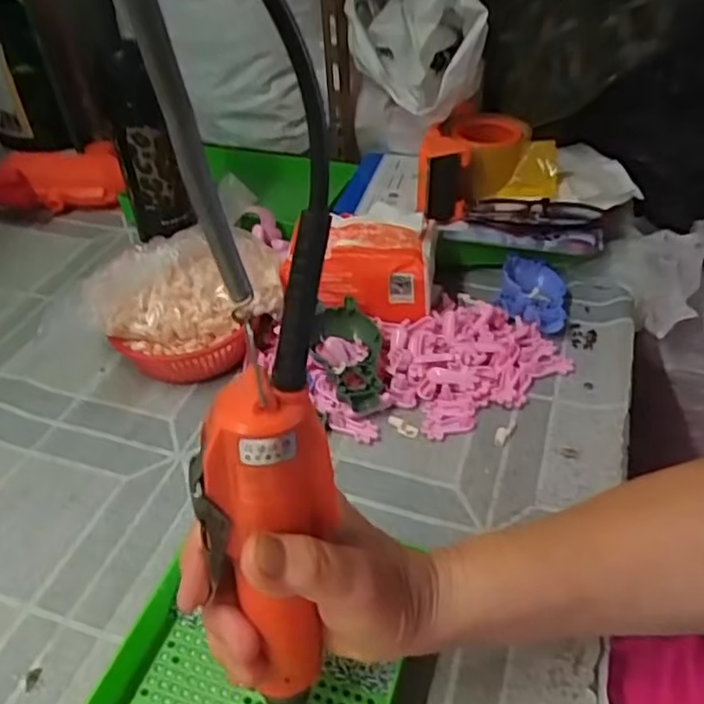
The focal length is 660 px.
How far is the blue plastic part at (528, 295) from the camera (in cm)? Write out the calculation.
Edge pixels: (542, 261), (542, 333)
Physical size ≈ 6.5 cm
Size in the image = 333 - 261 = 72 px
Depth = focal length · physical size / size in the image = 660 · 6.5 / 72 = 59.6 cm
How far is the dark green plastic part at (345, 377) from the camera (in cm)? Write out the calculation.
Edge pixels: (353, 299), (354, 411)
Physical size ≈ 9.1 cm
Size in the image = √((354 - 353)² + (411 - 299)²) = 112 px
Depth = focal length · physical size / size in the image = 660 · 9.1 / 112 = 53.6 cm
